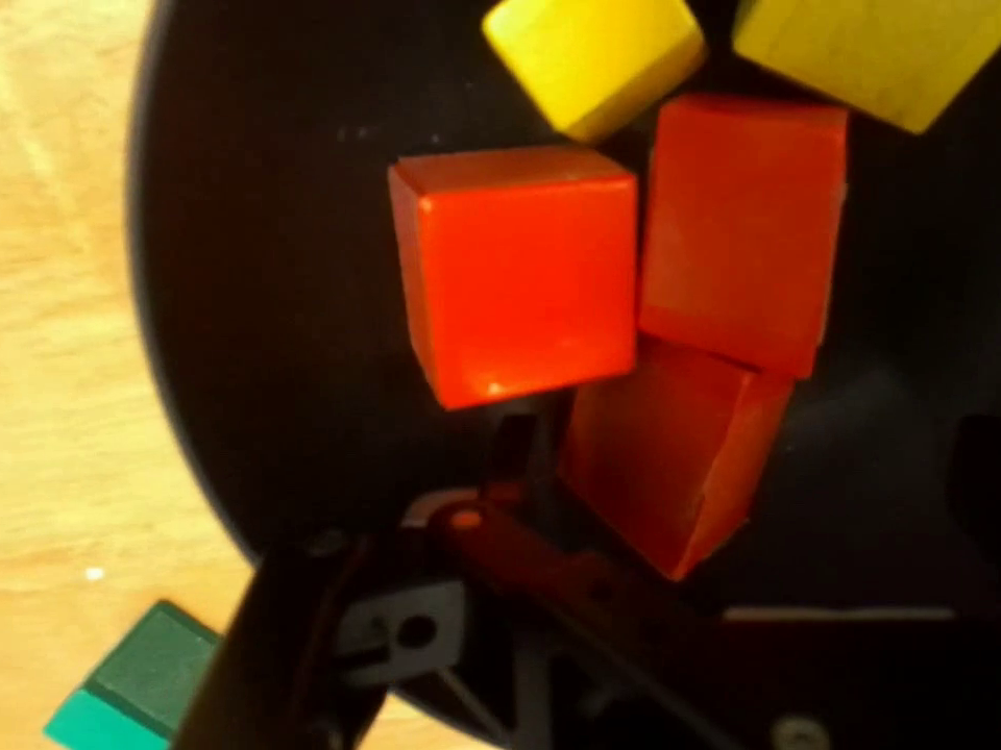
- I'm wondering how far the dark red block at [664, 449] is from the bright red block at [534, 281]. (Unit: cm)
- They're about 4.2cm apart.
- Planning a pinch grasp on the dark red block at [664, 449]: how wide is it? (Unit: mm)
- I'd say 40mm.
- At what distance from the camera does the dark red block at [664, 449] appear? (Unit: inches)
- Roughly 5.6in from the viewpoint.
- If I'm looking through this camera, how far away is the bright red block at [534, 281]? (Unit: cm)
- 12.3cm.
